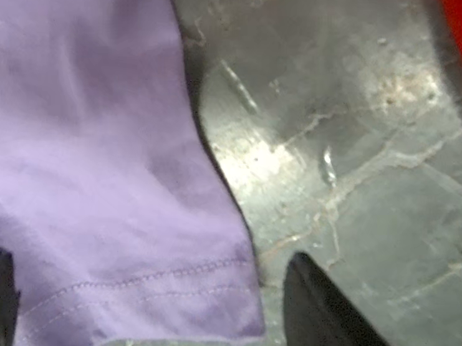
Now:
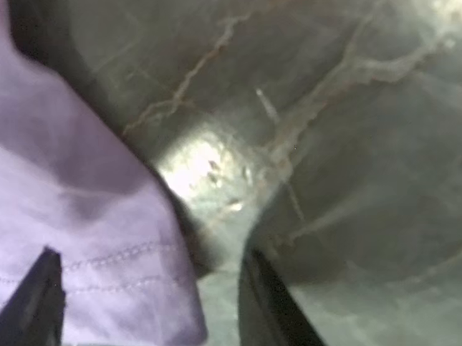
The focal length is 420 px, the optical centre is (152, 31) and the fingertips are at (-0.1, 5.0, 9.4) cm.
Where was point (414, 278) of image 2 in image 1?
[404, 297]
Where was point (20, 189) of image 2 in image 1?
[130, 211]
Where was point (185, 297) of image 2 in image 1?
[254, 300]
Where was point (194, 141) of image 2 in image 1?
[275, 190]
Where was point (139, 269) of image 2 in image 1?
[214, 279]
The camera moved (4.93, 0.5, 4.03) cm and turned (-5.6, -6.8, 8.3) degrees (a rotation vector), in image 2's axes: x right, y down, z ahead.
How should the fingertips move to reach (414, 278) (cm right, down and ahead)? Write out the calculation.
Match in image 1: (404, 297)
Lens distortion: small
Corrected for the turn = (404, 297) rotated by (5.6, 6.8, -8.3) degrees = (496, 220)
Disparity in x = 496 - 414 = 82 px
Pixels from centre = 496 - 152 = 344 px
Depth = (focal length * move right - pixels from centre * move ahead) / disparity = (420 * 4.93 - 344 * 4.03) / 82 = (2070.6 - 1386.32) / 82 = 684.28 / 82 = 8.3 cm
Right of the camera ~ 5.2 cm
Down from the camera ~ 4.6 cm
Offset = (right, down, depth) - fingertips = (5.2, 4.6, 8.3) - (-0.1, 5.0, 9.4) = (5.3, -0.4, -1.1) cm
Between the fingers? no
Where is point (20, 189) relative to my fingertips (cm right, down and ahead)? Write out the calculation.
Match in image 1: (130, 211)
Lens distortion: small
Corrected for the turn = (130, 211) rotated by (5.6, 6.8, -8.3) degrees = (202, 163)
Disparity in x = 202 - 20 = 182 px
Pixels from centre = 202 - 152 = 50 px
Depth = (focal length * move right - pixels from centre * move ahead) / disparity = (420 * 4.93 - 50 * 4.03) / 182 = (2070.6 - 201.5) / 182 = 1869.1 / 182 = 10.3 cm
Right of the camera ~ -3.2 cm
Down from the camera ~ 3.6 cm
Offset = (right, down, depth) - fingertips = (-3.2, 3.6, 10.3) - (-0.1, 5.0, 9.4) = (-3.1, -1.4, 0.9) cm
Between the fingers? maybe
